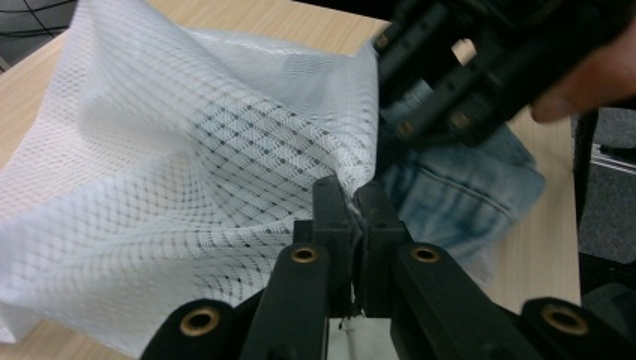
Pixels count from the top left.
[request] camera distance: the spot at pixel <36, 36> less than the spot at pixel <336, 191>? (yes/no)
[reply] no
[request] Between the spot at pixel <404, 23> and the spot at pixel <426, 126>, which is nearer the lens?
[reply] spot at pixel <426, 126>
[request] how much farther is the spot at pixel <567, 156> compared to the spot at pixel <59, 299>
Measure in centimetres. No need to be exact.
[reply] 12
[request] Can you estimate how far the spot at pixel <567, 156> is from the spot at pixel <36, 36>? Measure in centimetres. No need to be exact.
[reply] 185
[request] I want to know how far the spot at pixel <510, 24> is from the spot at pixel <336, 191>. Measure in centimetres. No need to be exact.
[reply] 9
